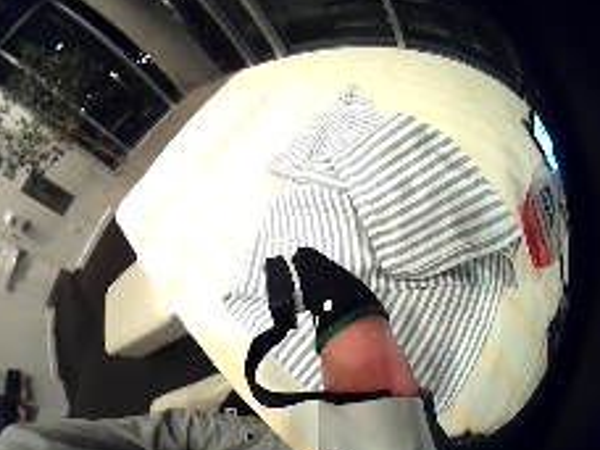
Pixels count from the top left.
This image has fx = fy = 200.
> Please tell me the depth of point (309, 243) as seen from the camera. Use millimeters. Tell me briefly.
Estimated at 276 mm.
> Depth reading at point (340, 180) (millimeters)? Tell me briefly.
Approximately 298 mm.
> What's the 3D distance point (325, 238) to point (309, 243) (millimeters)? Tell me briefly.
About 22 mm.
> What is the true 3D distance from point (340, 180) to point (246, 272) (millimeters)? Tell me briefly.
Roughly 189 mm in a straight line.
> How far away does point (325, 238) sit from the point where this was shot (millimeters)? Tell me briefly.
That's 271 mm.
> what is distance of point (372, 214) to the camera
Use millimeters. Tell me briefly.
Its depth is about 252 mm.
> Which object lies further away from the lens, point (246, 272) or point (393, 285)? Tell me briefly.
Point (246, 272) is more distant.
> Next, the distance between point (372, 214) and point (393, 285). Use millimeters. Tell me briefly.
About 84 mm, straight-line.
